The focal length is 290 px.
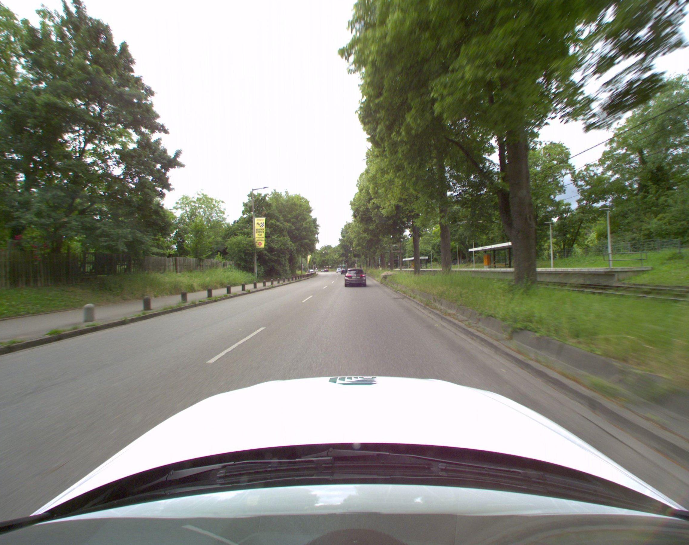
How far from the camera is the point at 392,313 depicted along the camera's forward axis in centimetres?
966

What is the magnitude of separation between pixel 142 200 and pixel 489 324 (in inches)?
635

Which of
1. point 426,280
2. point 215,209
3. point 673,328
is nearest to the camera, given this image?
point 673,328

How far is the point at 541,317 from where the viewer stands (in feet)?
16.2

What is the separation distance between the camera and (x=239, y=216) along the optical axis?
40.7 metres

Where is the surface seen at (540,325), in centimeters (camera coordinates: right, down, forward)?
(337, 90, 497)

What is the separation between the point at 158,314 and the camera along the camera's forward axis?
11.2 meters

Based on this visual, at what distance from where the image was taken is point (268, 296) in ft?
57.0

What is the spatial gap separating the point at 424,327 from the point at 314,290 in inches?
536

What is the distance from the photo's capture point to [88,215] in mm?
15335

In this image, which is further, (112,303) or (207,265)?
(207,265)

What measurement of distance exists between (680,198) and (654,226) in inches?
109

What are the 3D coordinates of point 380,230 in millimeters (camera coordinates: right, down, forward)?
(3270, -3795, 26347)

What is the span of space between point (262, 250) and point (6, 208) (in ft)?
75.9

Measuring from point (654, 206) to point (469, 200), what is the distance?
26710 mm

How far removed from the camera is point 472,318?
725 centimetres

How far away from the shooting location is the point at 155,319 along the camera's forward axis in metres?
10.3

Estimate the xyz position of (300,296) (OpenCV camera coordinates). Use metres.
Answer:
(-2.50, 1.32, 16.58)

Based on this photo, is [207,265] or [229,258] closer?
[207,265]

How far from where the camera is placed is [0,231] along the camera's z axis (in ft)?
50.7

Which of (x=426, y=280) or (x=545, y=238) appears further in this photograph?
(x=545, y=238)

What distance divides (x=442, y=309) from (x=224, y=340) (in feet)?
21.0

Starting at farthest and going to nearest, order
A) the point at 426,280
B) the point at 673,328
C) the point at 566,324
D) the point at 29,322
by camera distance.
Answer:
the point at 426,280 > the point at 29,322 > the point at 566,324 > the point at 673,328
